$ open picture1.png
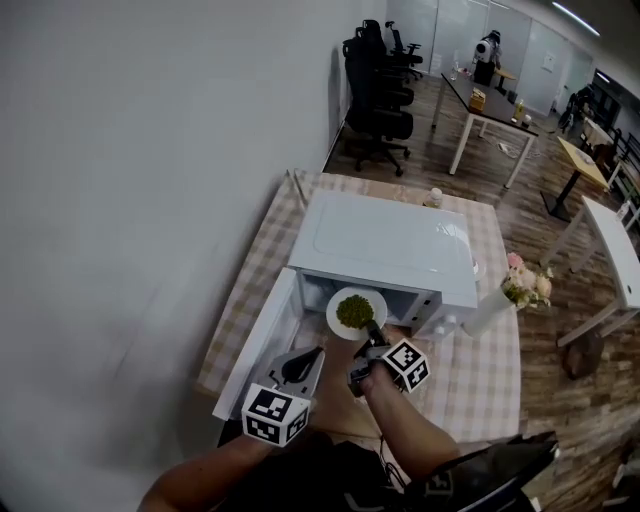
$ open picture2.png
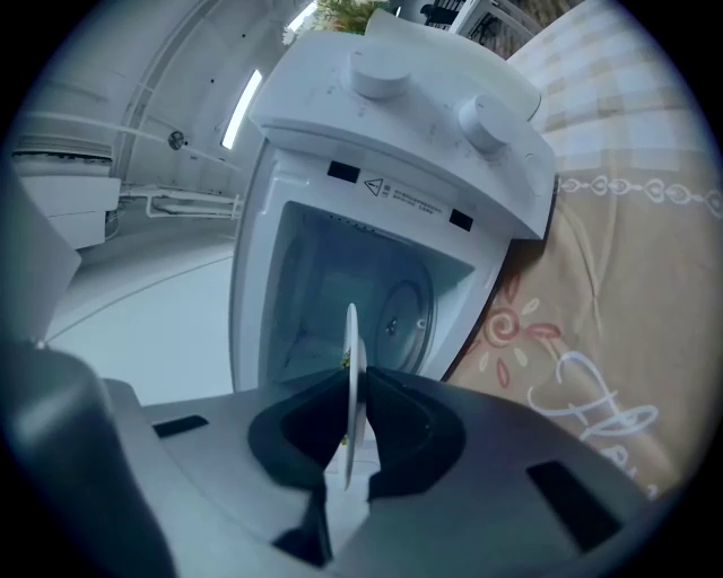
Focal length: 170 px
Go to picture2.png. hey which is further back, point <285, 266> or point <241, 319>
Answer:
point <285, 266>
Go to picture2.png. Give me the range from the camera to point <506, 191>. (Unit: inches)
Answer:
3.4
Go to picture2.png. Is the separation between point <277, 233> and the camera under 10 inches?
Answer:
yes
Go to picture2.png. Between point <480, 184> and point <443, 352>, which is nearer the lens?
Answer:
point <480, 184>
